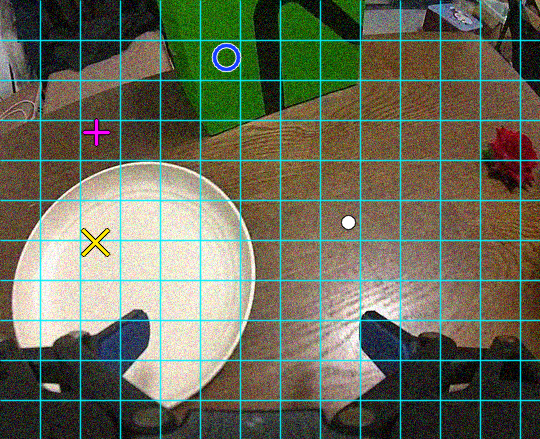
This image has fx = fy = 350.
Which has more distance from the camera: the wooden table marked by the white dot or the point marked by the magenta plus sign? the point marked by the magenta plus sign
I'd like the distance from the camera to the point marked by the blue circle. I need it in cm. 26.7cm
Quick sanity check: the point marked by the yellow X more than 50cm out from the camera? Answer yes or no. no
